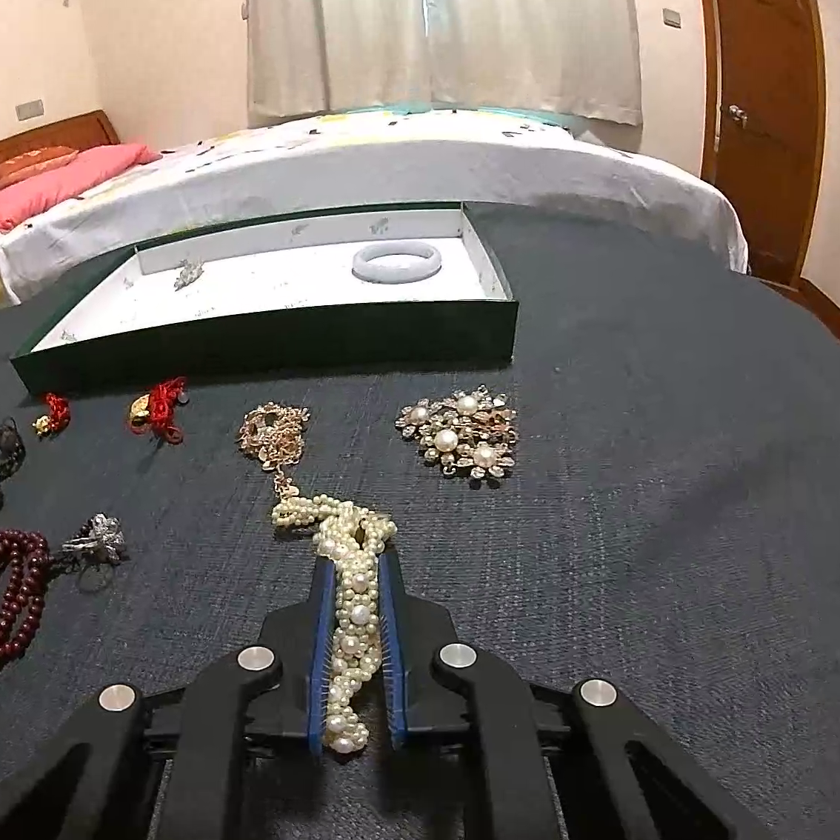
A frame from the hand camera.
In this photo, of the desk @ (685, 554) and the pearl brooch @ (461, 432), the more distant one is the pearl brooch.
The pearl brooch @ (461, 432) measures 42mm across.
